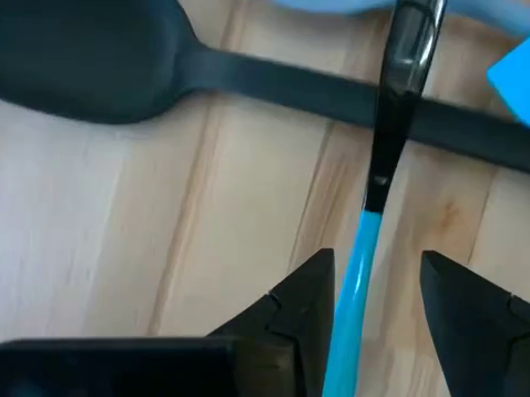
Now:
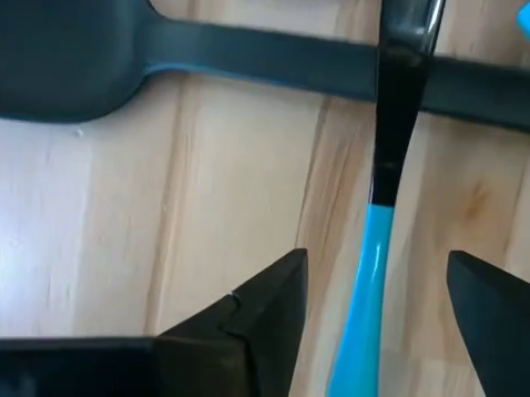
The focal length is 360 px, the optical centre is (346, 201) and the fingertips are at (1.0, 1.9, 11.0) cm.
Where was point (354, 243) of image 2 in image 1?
[345, 242]
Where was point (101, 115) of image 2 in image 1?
[141, 119]
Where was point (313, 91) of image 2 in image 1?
[321, 115]
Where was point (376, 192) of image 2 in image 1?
[368, 201]
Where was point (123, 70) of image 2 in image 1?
[166, 84]
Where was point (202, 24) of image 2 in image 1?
[232, 55]
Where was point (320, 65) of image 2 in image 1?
[330, 97]
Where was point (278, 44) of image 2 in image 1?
[296, 77]
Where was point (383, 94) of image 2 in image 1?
[380, 121]
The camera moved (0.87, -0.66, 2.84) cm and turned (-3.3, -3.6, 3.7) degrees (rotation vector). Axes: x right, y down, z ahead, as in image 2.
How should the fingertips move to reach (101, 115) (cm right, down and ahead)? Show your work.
Match in image 1: (141, 119)
Lens distortion: small
With the camera's turn undone = (141, 119) rotated by (3.3, 3.6, -3.7) degrees = (162, 113)
Disparity in x = 162 − 101 = 61 px
Pixels from centre = 162 − 346 = -184 px
Depth = (focal length × move right − pixels from centre × move ahead) ÷ disparity = (360 × 0.87 − (-184) × 2.84) ÷ 61 = (313.2 − (-522.56)) ÷ 61 = 835.76 ÷ 61 = 13.7 cm
Right of the camera ≈ -9.5 cm
Down from the camera ≈ -3.3 cm
From the fingertips = (right, down, depth) − fingertips = (-9.5, -3.3, 13.7) − (1.0, 1.9, 11.0) = (-10.5, -5.2, 2.7) cm
Between the fingers? no
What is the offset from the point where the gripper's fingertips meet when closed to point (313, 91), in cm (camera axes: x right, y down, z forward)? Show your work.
Match in image 1: (321, 115)
Lens distortion: small
With the camera's turn undone = (321, 115) rotated by (3.3, 3.6, -3.7) degrees = (337, 94)
Disparity in x = 337 − 313 = 24 px
Pixels from centre = 337 − 346 = -9 px
Depth = (focal length × move right − pixels from centre × move ahead) ÷ disparity = (360 × 0.87 − (-9) × 2.84) ÷ 24 = (313.2 − (-25.56)) ÷ 24 = 338.76 ÷ 24 = 14.1 cm
Right of the camera = (x − centre x) × depth ÷ focal length = (313 − 346) × 14.1 ÷ 360 = -1.3 cm
Down from the camera = (y − centre y) × depth ÷ focal length = (91 − 201) × 14.1 ÷ 360 = -4.3 cm
From the fingertips = (right, down, depth) − fingertips = (-1.3, -4.3, 14.1) − (1.0, 1.9, 11.0) = (-2.3, -6.2, 3.1) cm
Between the fingers? no
